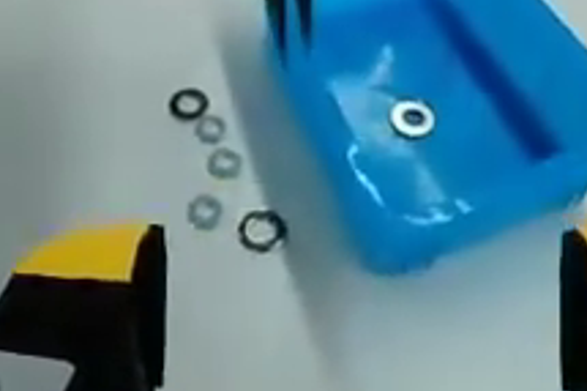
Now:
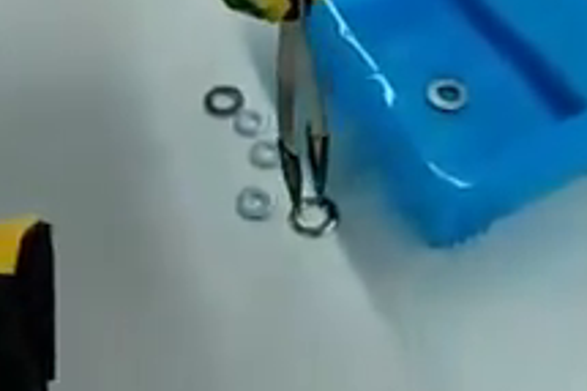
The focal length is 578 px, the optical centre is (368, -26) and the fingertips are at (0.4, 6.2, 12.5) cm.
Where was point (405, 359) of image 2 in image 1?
[336, 384]
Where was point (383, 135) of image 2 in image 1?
[338, 154]
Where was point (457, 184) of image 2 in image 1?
[403, 214]
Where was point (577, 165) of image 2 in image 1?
[532, 208]
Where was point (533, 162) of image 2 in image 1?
[489, 201]
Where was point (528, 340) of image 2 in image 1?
[461, 379]
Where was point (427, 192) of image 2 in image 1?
[372, 218]
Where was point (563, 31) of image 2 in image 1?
[540, 67]
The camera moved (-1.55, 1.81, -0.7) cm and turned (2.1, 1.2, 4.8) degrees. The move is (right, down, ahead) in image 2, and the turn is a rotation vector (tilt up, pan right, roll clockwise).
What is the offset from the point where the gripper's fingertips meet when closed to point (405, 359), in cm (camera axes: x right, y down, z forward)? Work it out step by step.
In image 1: (336, 384)
Lens distortion: too large to triangulate
Depth by eye ≈ 16.6 cm
Right of the camera ≈ 1.3 cm
Down from the camera ≈ 13.2 cm
Offset = (right, down, depth) − fingertips = (1.3, 13.2, 16.6) − (0.4, 6.2, 12.5) = (0.9, 7.0, 4.1) cm
Between the fingers? no
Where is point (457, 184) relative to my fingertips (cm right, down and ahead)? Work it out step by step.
In image 1: (403, 214)
Lens distortion: too large to triangulate
Depth by eye ≈ 17.2 cm
Right of the camera ≈ 2.8 cm
Down from the camera ≈ 6.6 cm
Offset = (right, down, depth) − fingertips = (2.8, 6.6, 17.2) − (0.4, 6.2, 12.5) = (2.4, 0.4, 4.7) cm
Between the fingers? no
